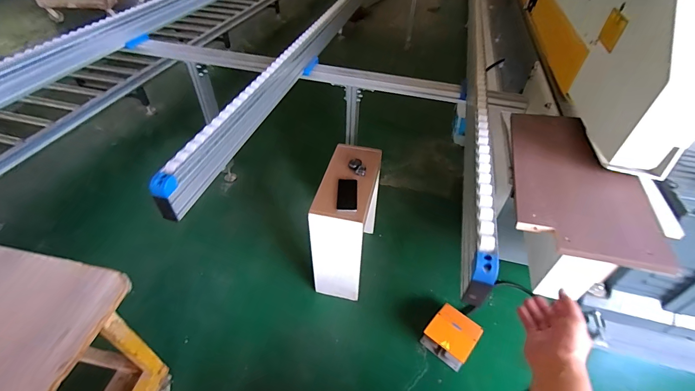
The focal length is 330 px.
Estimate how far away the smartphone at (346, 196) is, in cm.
124.3
